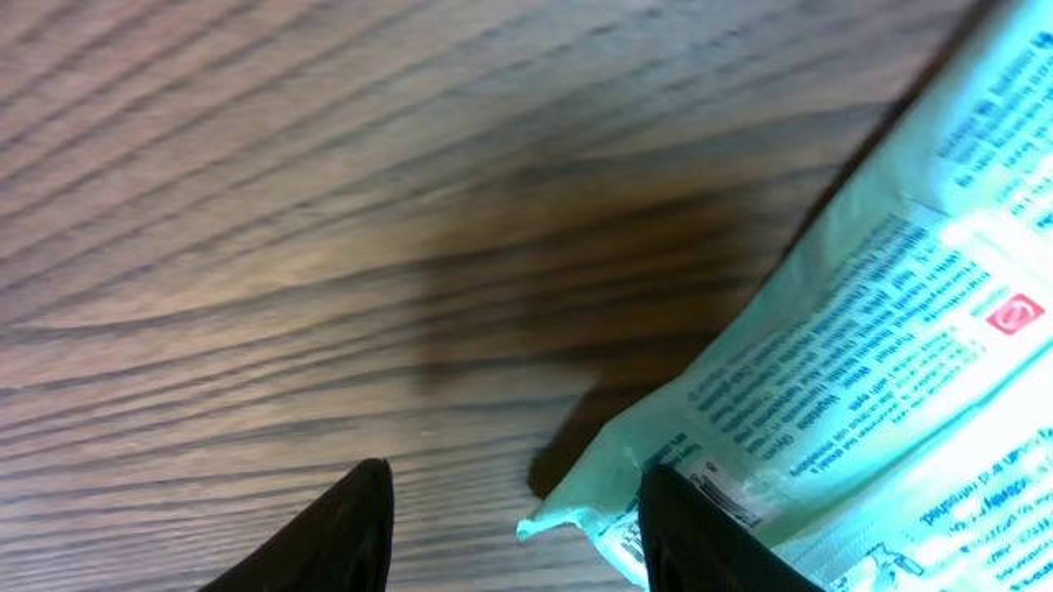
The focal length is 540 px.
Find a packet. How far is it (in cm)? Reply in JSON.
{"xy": [890, 329], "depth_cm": 8.8}
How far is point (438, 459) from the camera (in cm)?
11.8
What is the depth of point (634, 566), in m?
0.104
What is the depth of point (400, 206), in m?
0.106
